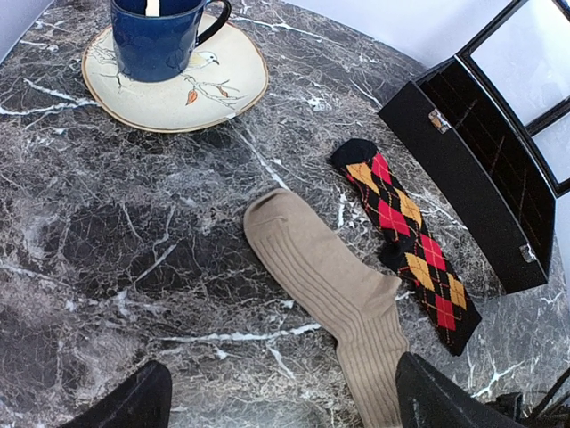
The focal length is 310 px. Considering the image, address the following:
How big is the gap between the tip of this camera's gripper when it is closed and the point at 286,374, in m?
0.158

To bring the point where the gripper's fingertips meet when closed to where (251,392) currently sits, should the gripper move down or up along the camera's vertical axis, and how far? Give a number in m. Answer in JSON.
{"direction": "down", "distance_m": 0.087}

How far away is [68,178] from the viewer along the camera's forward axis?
0.728ft

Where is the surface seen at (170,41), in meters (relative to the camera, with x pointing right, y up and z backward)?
(-0.094, 0.153, -0.229)

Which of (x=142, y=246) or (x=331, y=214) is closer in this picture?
(x=142, y=246)

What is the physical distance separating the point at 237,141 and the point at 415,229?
21.7 cm

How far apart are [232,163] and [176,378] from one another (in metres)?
0.194

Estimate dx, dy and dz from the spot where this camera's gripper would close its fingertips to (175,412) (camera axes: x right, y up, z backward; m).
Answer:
(-0.079, -0.094, -0.096)

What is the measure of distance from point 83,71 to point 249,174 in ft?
0.647

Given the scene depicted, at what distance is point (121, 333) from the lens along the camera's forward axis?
0.197 meters

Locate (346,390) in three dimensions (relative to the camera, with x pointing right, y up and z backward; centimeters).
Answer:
(6.2, -15.9, -24.1)

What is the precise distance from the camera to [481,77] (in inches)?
17.35

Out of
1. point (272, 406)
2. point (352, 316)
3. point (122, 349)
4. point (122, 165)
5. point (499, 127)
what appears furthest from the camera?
point (499, 127)

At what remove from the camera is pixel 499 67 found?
43.3cm

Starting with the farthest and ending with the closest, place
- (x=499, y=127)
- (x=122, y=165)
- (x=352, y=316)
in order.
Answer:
(x=499, y=127)
(x=352, y=316)
(x=122, y=165)

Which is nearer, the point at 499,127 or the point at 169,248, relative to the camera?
the point at 169,248

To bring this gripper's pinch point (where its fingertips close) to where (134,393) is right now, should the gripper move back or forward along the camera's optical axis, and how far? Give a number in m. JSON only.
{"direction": "back", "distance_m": 0.025}

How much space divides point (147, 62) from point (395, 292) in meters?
0.333

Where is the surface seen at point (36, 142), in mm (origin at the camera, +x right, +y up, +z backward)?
(-226, 68, -219)

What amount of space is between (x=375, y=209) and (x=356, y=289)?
0.095 m

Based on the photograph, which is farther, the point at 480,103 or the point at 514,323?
the point at 480,103

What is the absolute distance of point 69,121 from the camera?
239mm

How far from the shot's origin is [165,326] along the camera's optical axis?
21.2 centimetres

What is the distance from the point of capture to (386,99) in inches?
16.69

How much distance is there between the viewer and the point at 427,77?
0.386m

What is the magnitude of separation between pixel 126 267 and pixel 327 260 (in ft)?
0.566

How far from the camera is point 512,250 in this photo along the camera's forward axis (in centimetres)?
33.9
